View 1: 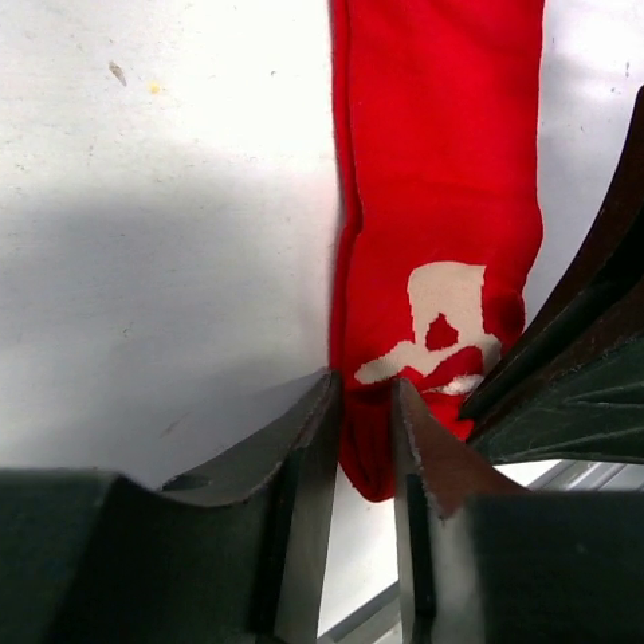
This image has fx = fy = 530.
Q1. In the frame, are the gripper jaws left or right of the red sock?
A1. Left

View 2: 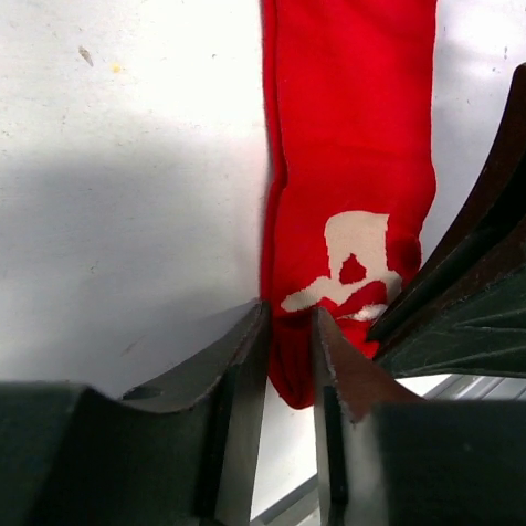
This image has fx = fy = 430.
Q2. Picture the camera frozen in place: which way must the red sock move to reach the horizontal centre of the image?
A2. Left

